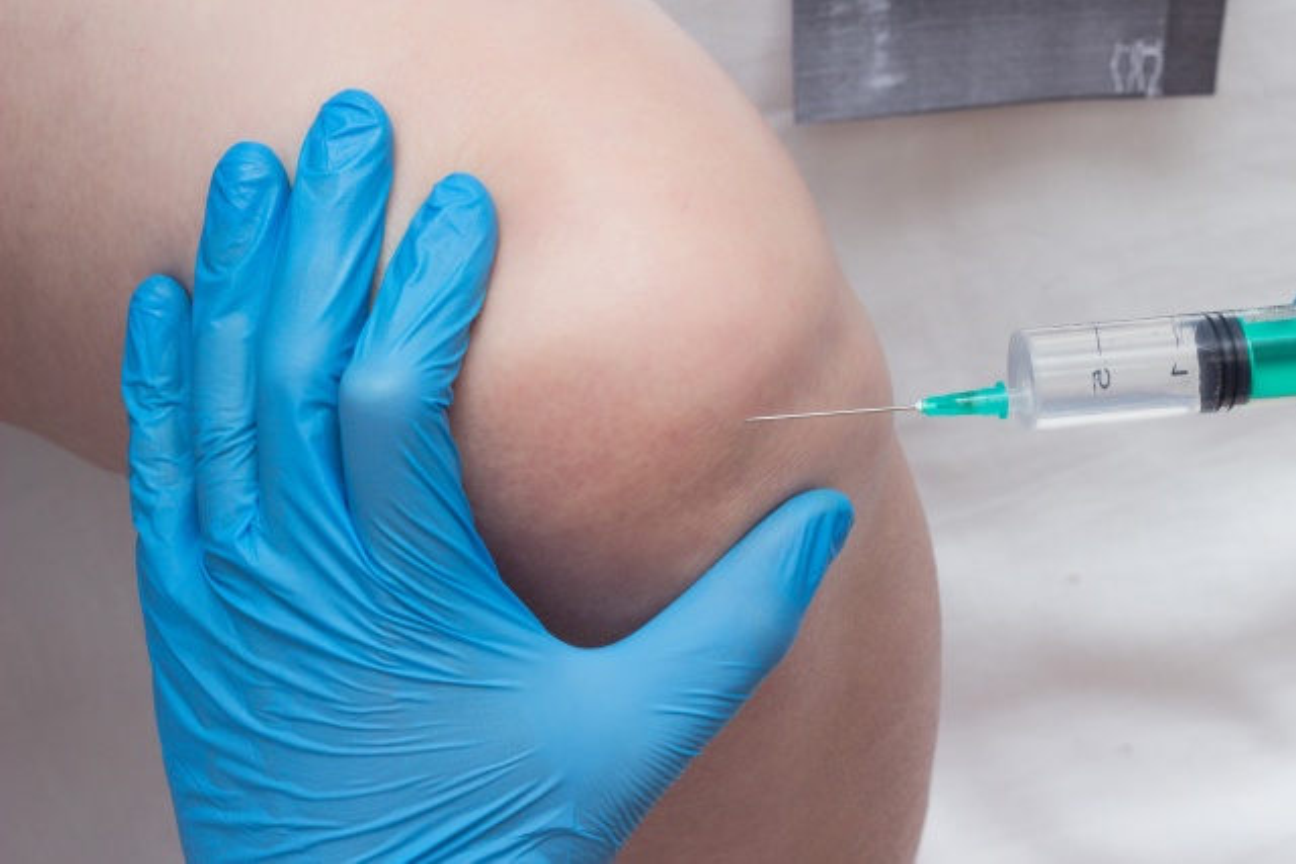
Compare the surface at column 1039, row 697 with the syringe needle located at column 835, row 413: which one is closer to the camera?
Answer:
It looks like the syringe needle located at column 835, row 413 is nearer.
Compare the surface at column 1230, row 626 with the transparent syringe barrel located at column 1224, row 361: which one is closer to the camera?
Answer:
It looks like the transparent syringe barrel located at column 1224, row 361 is nearer.
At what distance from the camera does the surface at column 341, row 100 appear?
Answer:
Looks like 349mm.
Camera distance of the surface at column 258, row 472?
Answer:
361mm from the camera.
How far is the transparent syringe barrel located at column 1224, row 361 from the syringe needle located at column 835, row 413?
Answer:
71mm or so.
